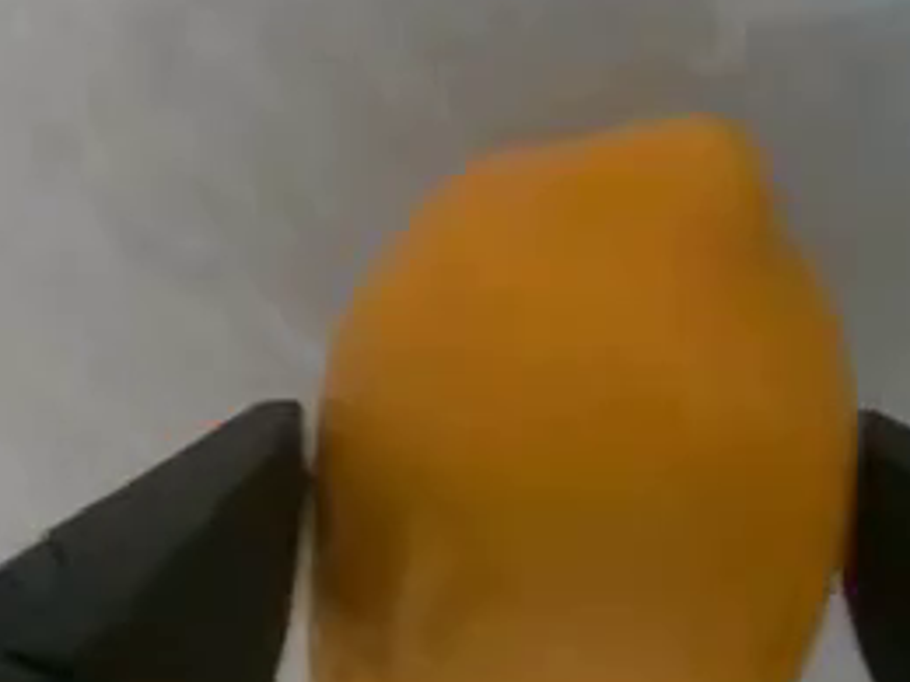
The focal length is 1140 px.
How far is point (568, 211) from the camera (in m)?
0.089
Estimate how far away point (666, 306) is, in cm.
8.3
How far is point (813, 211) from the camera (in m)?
0.122
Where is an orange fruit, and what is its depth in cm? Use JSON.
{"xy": [586, 473], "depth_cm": 8.3}
